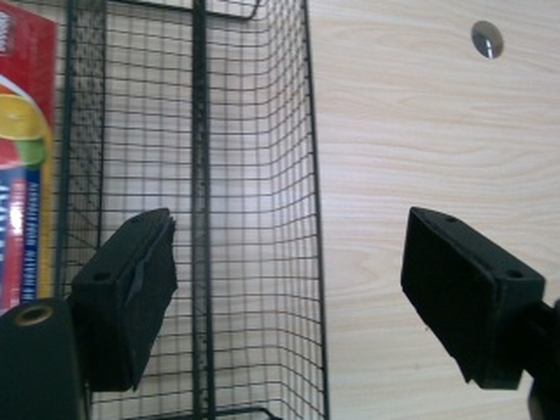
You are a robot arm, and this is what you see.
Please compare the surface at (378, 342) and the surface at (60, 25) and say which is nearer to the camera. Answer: The surface at (60, 25)
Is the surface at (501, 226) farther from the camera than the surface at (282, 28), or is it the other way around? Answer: The surface at (501, 226)
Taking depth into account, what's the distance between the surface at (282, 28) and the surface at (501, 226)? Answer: 0.316 m
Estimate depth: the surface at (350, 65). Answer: 0.396 m
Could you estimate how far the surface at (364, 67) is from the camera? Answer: 0.402 m
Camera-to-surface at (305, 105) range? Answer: 0.372 m
